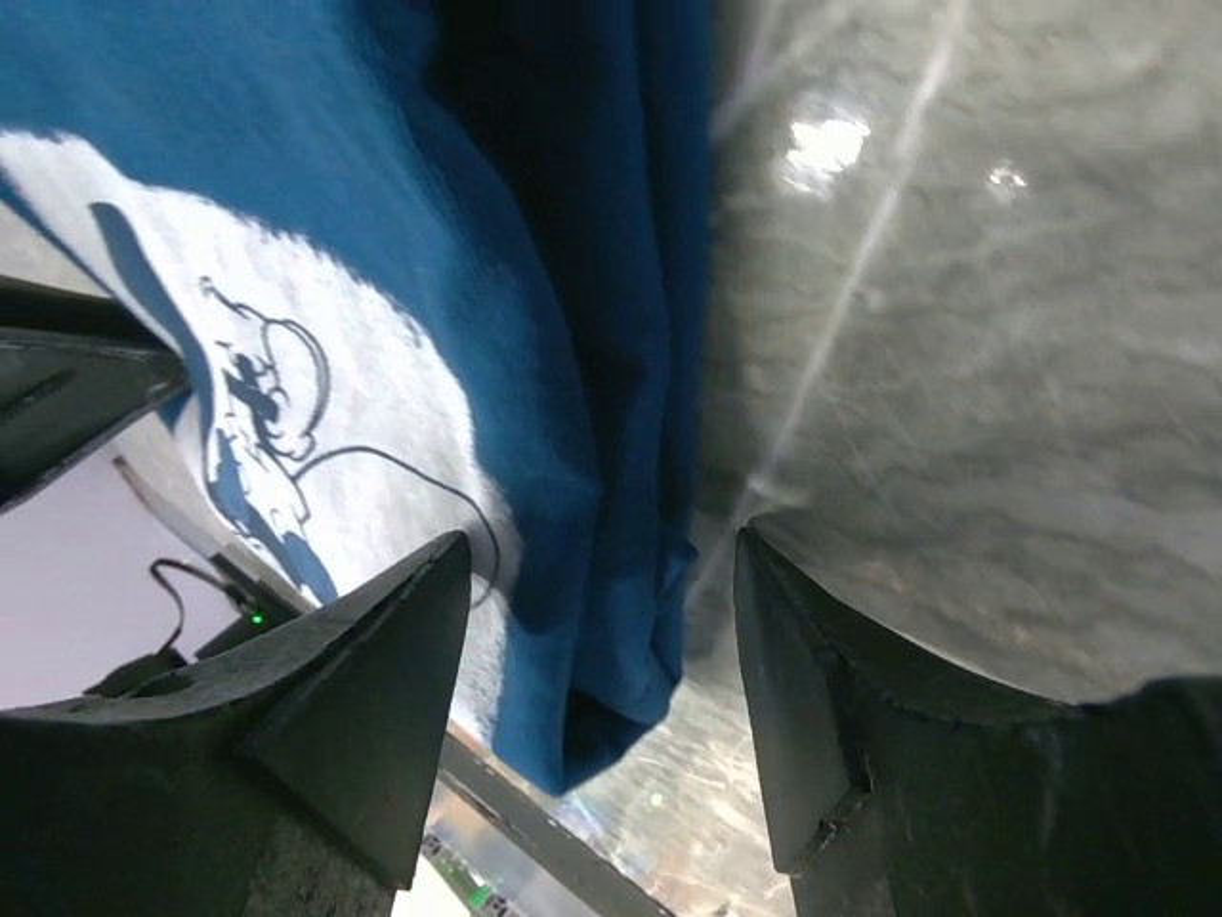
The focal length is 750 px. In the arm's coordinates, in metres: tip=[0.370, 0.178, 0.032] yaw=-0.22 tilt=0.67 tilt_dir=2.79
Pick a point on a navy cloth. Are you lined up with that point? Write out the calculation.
Navy cloth: pixel (218, 138)
Where the gripper would land if lowered straight down: (599, 548)
Offset right in the image ≈ -0.066 m
Offset up in the image ≈ 0.069 m
Image right, in the arm's axes = (cos(yaw), sin(yaw)) = (cos(-0.22), sin(-0.22)) = (0.976, -0.218)
Image up, in the arm's axes = (-sin(yaw), cos(yaw)) = (0.218, 0.976)
Move = offset right · image right + offset up · image up = -0.066 · (0.976, -0.218) + 0.069 · (0.218, 0.976) = (-0.049, 0.082) m
Target = tip + move = (0.370, 0.178) + (-0.049, 0.082) = (0.321, 0.260) m
Distance to move = √((-0.049)² + 0.082²) = 0.096 m
Lined up (within 0.02 m)? 0.096 ≥ 0.02, so no
